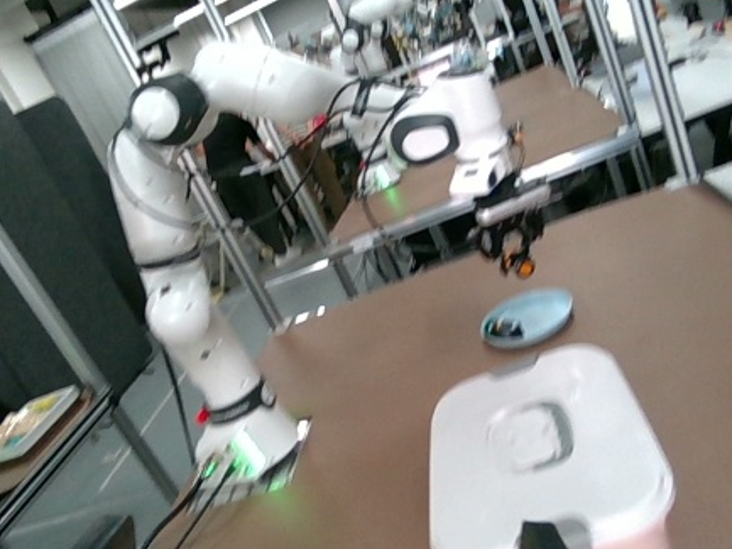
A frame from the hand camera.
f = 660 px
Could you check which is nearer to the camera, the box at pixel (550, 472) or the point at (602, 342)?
The box at pixel (550, 472).
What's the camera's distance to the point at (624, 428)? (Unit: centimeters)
Approx. 64.9 cm.
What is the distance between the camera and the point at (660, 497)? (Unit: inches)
Approx. 22.1 in.
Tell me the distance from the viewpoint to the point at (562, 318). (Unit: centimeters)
Approx. 122.7 cm.
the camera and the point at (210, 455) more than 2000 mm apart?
No.
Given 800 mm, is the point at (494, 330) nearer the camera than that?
No.
